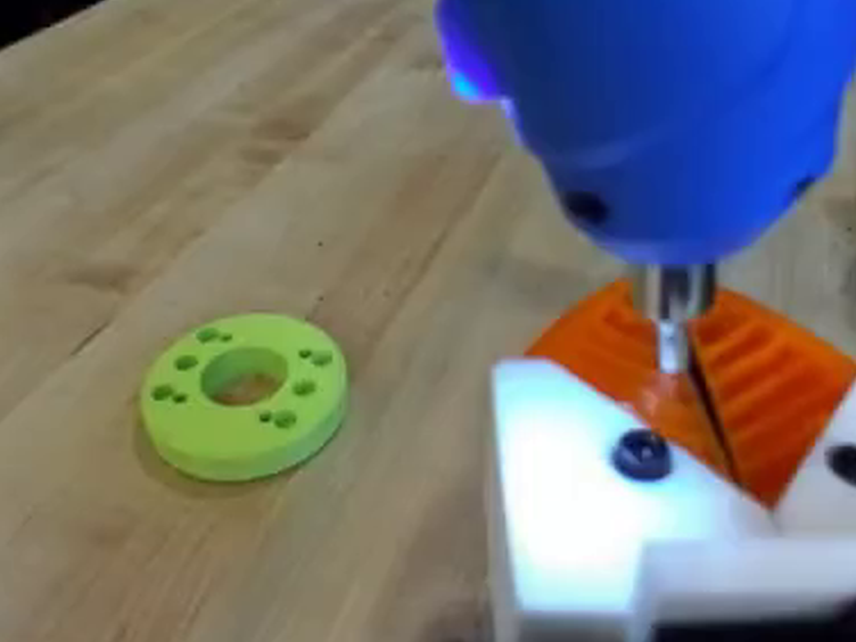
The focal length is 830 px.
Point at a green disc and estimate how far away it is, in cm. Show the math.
Location: (244, 392)
Edges: (140, 397), (344, 397)
Size in pixels = 344 - 140 = 204 px
True size: about 8.7 cm
Depth = focal length * true size / size in pixels = 830 * 8.7 / 204 = 35.4 cm
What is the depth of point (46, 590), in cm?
30.5
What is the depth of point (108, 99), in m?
0.631
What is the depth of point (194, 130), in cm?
59.1
